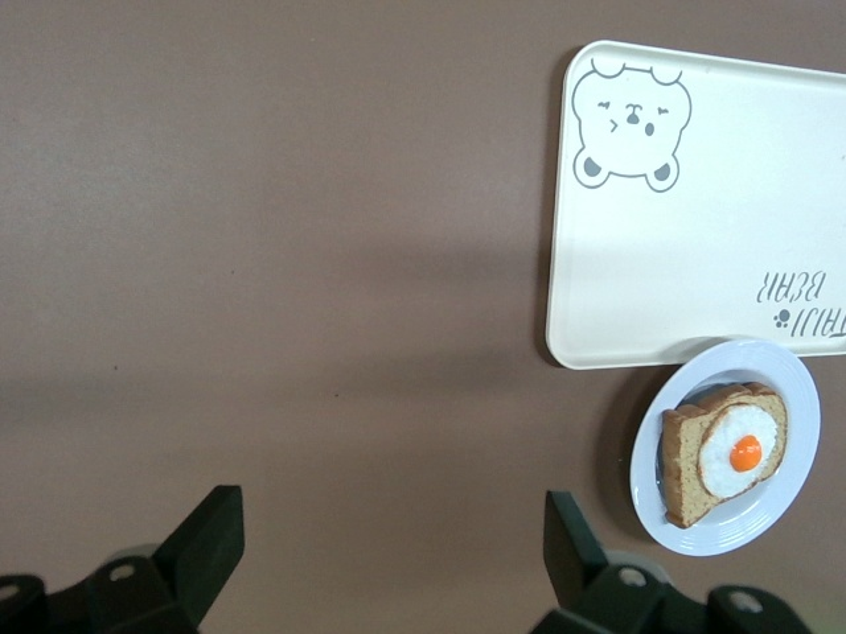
Relative to the gripper, the bread is on the right.
For the fingertips to be even with the bread, the arm must advance 30 cm.
